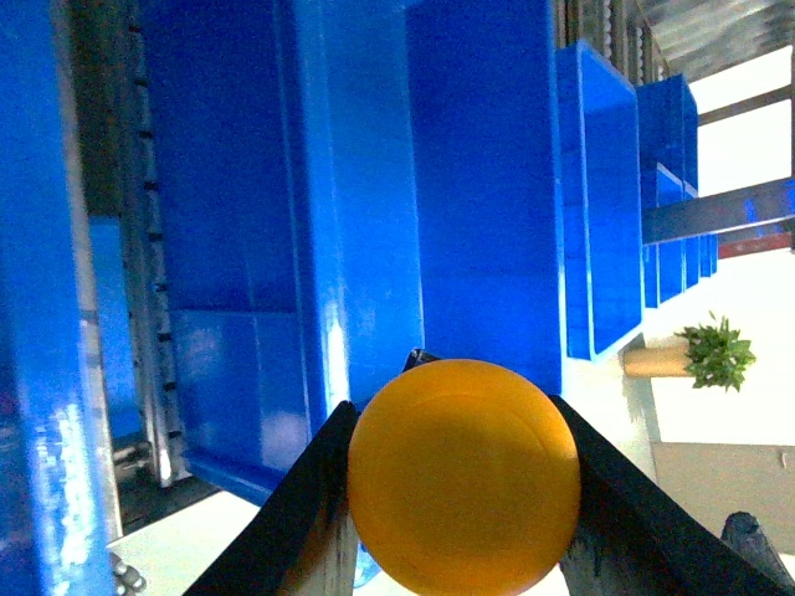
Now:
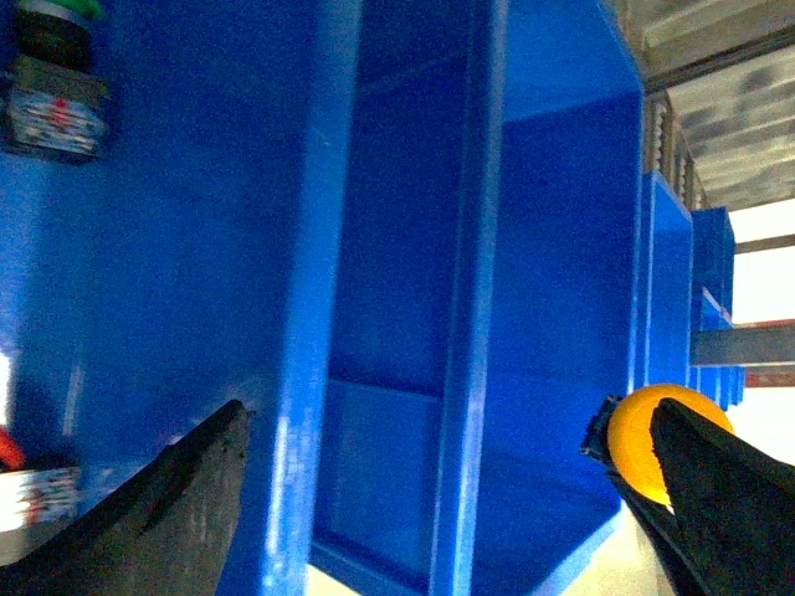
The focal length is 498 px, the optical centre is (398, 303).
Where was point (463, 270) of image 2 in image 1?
[294, 172]
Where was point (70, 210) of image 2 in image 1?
out of view
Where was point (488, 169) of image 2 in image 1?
[303, 52]
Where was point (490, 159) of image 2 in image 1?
[303, 40]
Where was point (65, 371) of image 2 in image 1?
out of view
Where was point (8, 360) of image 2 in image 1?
out of view
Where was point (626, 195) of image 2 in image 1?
[537, 71]
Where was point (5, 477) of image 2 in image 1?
out of view
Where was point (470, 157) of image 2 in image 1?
[281, 41]
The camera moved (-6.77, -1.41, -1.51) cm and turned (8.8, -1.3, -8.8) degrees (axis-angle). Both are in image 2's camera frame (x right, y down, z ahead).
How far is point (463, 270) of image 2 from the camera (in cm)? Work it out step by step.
Match in image 1: (294, 172)
Lens distortion: small
With the camera's turn undone = (294, 172) rotated by (-8.8, 1.3, 8.8) degrees = (323, 238)
Parallax in x = 323 - 463 = -140 px
Pixels from centre = 323 - 398 = -75 px
Depth = (focal length * move right - pixels from centre * move ahead) / parallax = (498 * (-6.77) - (-75) * (-1.51)) / (-140) = (-3371.46 - 113.25) / (-140) = -3484.71 / (-140) = 24.9 cm
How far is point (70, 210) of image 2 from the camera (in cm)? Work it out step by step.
Match in image 1: out of view, so can't triangulate
Depth ≈ 25.7 cm
